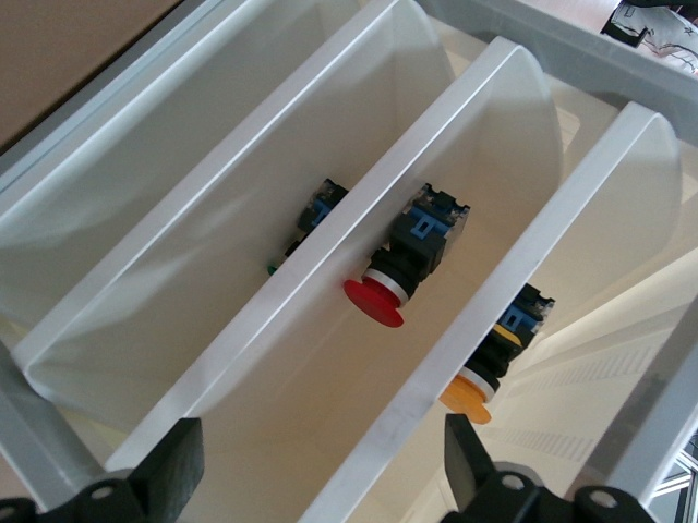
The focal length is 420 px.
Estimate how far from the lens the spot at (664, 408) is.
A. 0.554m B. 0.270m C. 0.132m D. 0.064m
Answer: C
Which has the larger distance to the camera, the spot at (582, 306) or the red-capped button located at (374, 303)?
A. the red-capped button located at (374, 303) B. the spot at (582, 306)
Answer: B
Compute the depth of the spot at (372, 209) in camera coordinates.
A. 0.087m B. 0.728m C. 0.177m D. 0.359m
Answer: C
